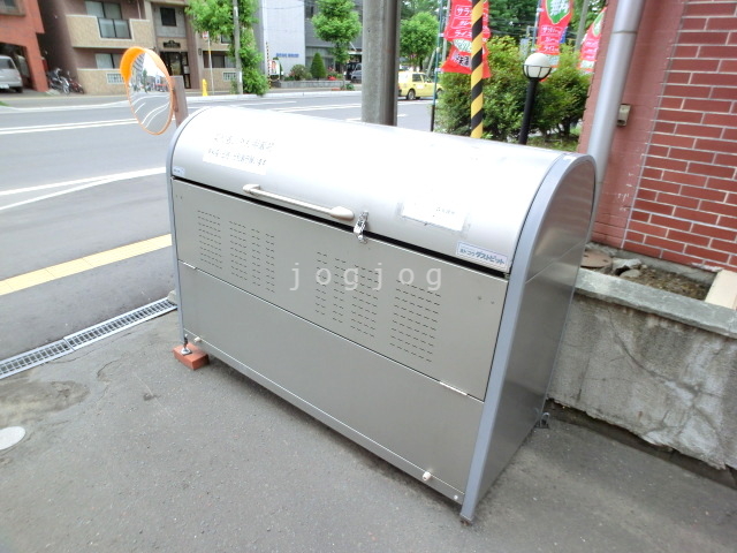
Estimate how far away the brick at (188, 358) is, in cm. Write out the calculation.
Edges: (176, 346), (204, 366)
Real span ≈ 21.2 cm
Span in the image = sqrt((204 - 176)^2 + (366 - 346)^2) = 34 px
Focal length ≈ 450 px
Distance from the camera = focal length * real span / span in the image = 450 * 21.2 / 34 = 280.6 cm
